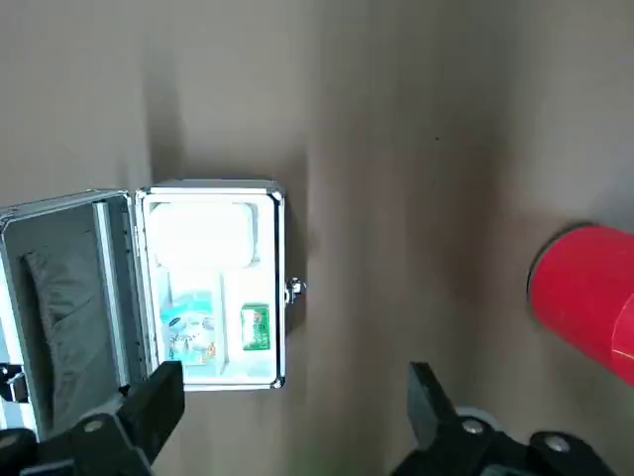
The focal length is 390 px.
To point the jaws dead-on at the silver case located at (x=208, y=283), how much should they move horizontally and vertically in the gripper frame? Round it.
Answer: left by 13 centimetres, down by 4 centimetres
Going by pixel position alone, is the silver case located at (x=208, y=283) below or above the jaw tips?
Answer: above
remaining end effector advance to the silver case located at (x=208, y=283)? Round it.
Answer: 31 centimetres
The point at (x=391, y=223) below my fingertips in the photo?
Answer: no
